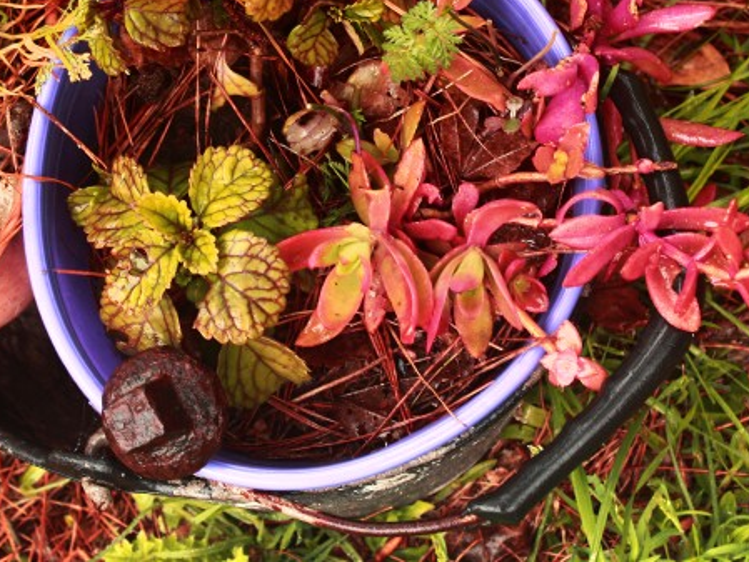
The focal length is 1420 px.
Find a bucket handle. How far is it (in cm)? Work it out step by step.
Pixel: (608, 401)
Edges: (461, 527), (684, 187)
Span in pixels = √((684 - 461)² + (527 - 187)²) = 407 px
Actual span ≈ 17.0 cm
Depth = focal length × actual span / span in pixels = 1420 × 17.0 / 407 = 59.3 cm
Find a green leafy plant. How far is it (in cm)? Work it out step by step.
Pixel: (199, 260)
Edges: (125, 157), (289, 381)
Span in pixels = √((289 - 125)² + (381 - 157)²) = 278 px
Actual span ≈ 11.6 cm
Depth = focal length × actual span / span in pixels = 1420 × 11.6 / 278 = 59.3 cm
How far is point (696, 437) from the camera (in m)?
0.744
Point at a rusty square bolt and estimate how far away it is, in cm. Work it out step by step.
Pixel: (164, 414)
Edges: (147, 351), (179, 476)
Span in pixels = √((179 - 147)² + (476 - 351)²) = 129 px
Actual span ≈ 5.3 cm
Depth = focal length × actual span / span in pixels = 1420 × 5.3 / 129 = 58.3 cm
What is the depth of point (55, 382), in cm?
73.7
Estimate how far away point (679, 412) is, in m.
0.745
